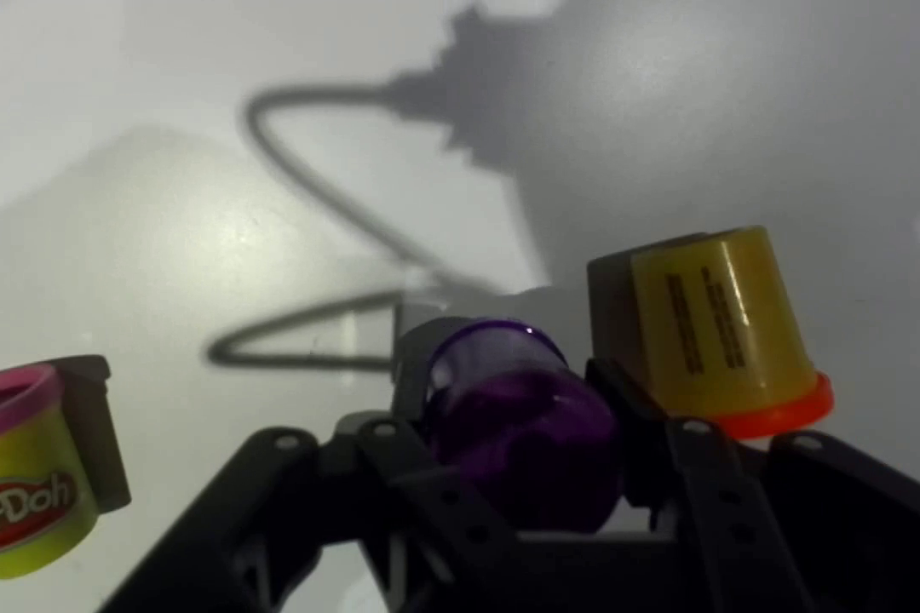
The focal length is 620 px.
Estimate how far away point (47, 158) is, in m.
0.203
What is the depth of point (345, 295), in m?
0.214
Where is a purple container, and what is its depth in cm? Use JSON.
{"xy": [522, 422], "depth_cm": 14.2}
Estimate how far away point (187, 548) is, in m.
0.091
